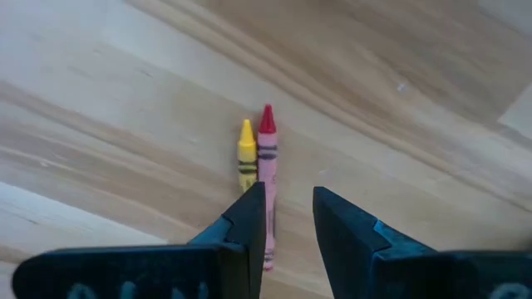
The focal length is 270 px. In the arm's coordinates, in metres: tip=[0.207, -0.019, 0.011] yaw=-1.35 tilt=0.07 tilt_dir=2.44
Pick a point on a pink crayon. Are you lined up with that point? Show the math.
Pink crayon: at (267, 138)
Spot straight below the gripper: (294, 169)
Gap right in the picture ≈ -0.013 m
Gap up in the picture ≈ 0.018 m
Picture right, in the arm's axes = (cos(yaw), sin(yaw)) = (cos(-1.35), sin(-1.35)) = (0.219, -0.976)
Picture up, in the arm's axes = (-sin(yaw), cos(yaw)) = (0.976, 0.219)
Move = gap right × picture right + gap up × picture up = -0.013 × (0.219, -0.976) + 0.018 × (0.976, 0.219) = (0.015, 0.017) m
Goal = tip + move = (0.207, -0.019) + (0.015, 0.017) = (0.222, -0.002) m
Distance to move = √(0.015² + 0.017²) = 0.023 m
Lined up (within 0.02 m)? 0.023 ≥ 0.02, so no
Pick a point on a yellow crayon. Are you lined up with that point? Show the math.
Yellow crayon: at (246, 142)
Spot straight below the gripper: (294, 169)
Gap right in the picture ≈ -0.022 m
Gap up in the picture ≈ 0.016 m
Picture right, in the arm's axes = (cos(yaw), sin(yaw)) = (cos(-1.35), sin(-1.35)) = (0.219, -0.976)
Picture up, in the arm's axes = (-sin(yaw), cos(yaw)) = (0.976, 0.219)
Move = gap right × picture right + gap up × picture up = -0.022 × (0.219, -0.976) + 0.016 × (0.976, 0.219) = (0.011, 0.025) m
Goal = tip + move = (0.207, -0.019) + (0.011, 0.025) = (0.218, 0.006) m
Distance to move = √(0.011² + 0.025²) = 0.027 m
Lined up (within 0.02 m)? 0.027 ≥ 0.02, so no
